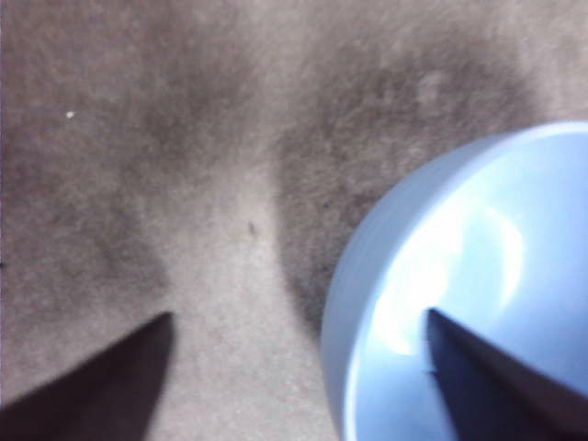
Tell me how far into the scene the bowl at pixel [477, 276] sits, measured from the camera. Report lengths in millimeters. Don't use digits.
One hundred sixty-six millimetres
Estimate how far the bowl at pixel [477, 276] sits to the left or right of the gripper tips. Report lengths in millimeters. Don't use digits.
Sixty-nine millimetres to the right
